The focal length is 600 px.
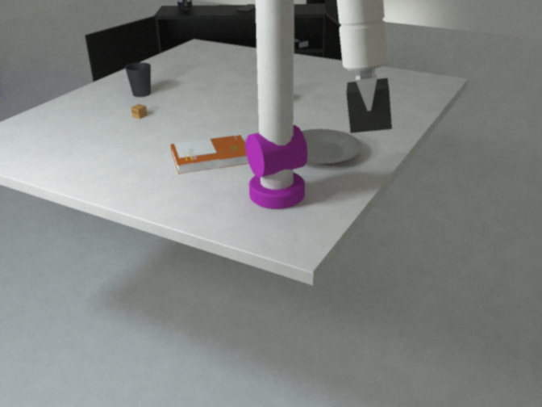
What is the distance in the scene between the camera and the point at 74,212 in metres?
2.85

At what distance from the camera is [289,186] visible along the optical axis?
4.088ft

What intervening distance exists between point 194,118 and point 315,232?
65.4 cm

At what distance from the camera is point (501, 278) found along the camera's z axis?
235.2 cm

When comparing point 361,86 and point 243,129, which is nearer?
point 361,86

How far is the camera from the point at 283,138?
46.52 inches

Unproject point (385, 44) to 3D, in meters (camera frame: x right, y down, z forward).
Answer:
(0.158, -0.221, 0.828)

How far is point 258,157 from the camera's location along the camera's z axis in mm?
1195

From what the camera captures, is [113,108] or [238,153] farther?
[113,108]

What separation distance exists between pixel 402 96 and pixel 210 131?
23.49 inches

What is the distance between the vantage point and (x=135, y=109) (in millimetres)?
1659

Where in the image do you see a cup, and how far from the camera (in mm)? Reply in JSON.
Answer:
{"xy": [139, 78], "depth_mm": 1777}

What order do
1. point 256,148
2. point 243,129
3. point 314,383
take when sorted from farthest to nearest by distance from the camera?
point 314,383 → point 243,129 → point 256,148

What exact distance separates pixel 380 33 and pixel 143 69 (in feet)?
3.81

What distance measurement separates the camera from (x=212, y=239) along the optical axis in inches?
45.17

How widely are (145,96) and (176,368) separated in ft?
2.91

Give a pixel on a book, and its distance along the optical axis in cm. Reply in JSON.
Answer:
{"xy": [209, 153], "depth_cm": 141.7}

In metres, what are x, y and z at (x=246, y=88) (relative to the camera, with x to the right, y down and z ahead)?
(-0.076, -0.357, 1.862)

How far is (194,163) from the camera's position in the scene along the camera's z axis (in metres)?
1.38

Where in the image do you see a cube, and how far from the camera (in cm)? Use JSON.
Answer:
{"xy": [377, 111], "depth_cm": 85.1}

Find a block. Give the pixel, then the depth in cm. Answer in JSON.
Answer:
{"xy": [139, 111], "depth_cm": 165.6}
